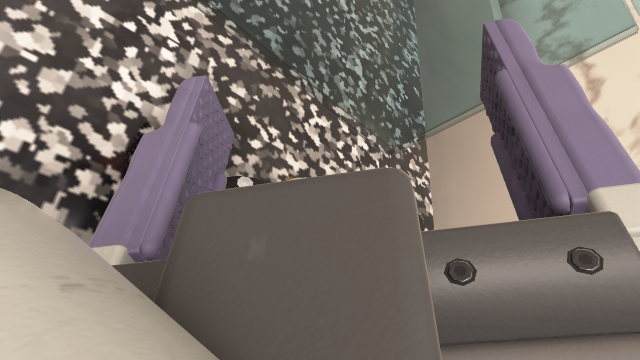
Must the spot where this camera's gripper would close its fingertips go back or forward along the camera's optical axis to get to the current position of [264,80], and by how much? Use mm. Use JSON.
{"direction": "forward", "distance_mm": 54}

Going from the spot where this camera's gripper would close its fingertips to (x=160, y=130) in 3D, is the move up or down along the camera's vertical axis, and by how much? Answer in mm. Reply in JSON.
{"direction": "down", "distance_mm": 19}

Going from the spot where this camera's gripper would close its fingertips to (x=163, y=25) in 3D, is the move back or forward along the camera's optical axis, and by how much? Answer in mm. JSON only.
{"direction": "forward", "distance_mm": 23}

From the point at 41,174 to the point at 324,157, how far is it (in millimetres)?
124

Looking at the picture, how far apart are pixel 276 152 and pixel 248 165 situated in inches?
0.73

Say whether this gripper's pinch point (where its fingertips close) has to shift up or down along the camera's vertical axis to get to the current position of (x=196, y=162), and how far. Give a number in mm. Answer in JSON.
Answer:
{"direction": "down", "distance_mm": 28}

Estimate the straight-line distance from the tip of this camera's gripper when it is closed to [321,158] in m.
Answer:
0.067

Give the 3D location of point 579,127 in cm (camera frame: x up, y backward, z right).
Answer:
(1.1, -9.6, 5.7)

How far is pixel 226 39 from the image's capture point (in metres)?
0.200

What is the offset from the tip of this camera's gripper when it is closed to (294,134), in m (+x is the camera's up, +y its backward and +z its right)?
(-0.012, -0.055, -0.021)

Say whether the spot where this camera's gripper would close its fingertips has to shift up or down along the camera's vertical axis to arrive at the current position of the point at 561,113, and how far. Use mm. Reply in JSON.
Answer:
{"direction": "down", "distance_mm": 18}

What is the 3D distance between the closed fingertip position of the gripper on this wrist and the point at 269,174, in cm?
5.5

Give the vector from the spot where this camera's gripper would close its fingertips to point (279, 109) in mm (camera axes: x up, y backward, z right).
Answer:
(0, -54, -28)

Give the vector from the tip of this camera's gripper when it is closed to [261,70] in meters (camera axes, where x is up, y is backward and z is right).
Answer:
(0.019, -0.055, -0.037)

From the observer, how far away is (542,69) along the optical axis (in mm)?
112

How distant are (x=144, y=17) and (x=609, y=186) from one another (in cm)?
16.6

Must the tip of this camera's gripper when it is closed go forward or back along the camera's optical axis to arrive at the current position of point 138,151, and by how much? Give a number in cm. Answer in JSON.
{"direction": "back", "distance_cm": 2.7}

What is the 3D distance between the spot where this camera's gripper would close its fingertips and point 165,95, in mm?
68

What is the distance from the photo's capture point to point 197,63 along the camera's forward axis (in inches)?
7.21

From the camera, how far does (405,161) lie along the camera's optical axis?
272 millimetres
